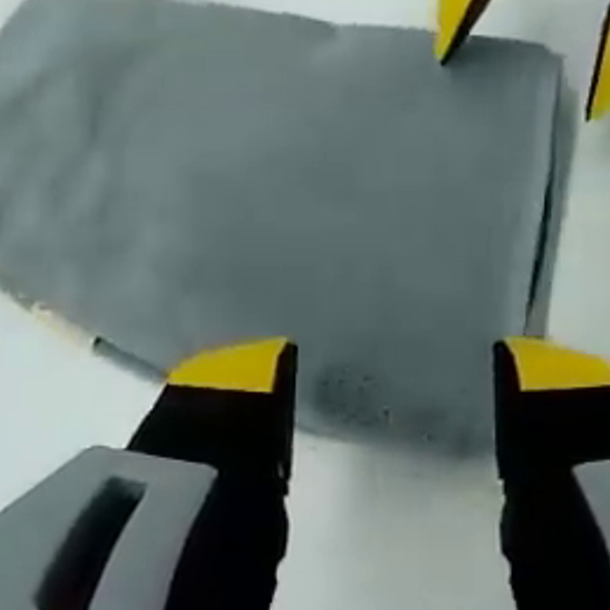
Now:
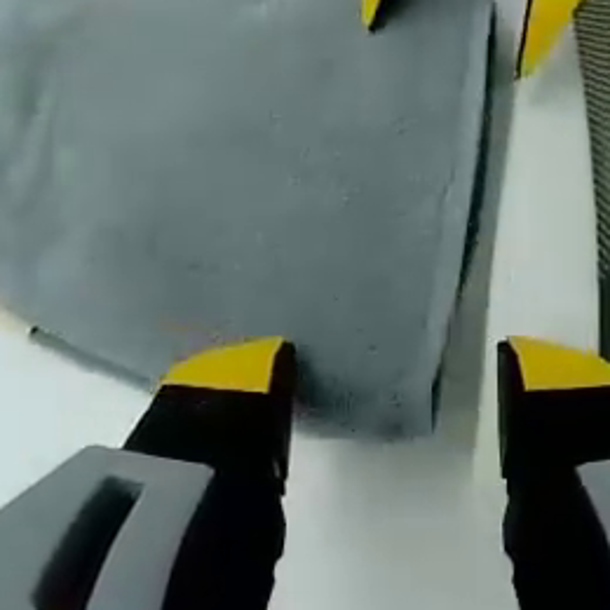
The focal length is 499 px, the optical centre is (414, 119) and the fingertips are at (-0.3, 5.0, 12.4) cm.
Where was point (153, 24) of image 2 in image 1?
[224, 50]
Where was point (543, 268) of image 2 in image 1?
[594, 308]
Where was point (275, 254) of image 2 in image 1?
[343, 283]
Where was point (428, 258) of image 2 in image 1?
[494, 295]
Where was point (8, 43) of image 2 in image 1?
[69, 55]
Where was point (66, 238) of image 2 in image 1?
[129, 251]
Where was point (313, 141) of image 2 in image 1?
[380, 178]
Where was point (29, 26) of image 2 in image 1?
[91, 41]
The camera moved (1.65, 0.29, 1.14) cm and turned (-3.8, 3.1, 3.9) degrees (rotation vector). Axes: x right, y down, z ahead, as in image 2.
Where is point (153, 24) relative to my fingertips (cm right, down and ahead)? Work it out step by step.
In image 1: (224, 50)
Lens distortion: too large to triangulate
Depth by eye ≈ 21.8 cm
Right of the camera ≈ -12.8 cm
Down from the camera ≈ -4.7 cm
Offset = (right, down, depth) - fingertips = (-12.8, -4.7, 21.8) - (-0.3, 5.0, 12.4) = (-12.5, -9.7, 9.4) cm
Between the fingers? no
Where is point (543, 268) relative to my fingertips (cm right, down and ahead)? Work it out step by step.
In image 1: (594, 308)
Lens distortion: too large to triangulate
Depth by eye ≈ 15.8 cm
Right of the camera ≈ 4.3 cm
Down from the camera ≈ 5.0 cm
Offset = (right, down, depth) - fingertips = (4.3, 5.0, 15.8) - (-0.3, 5.0, 12.4) = (4.6, 0.0, 3.4) cm
Between the fingers? no
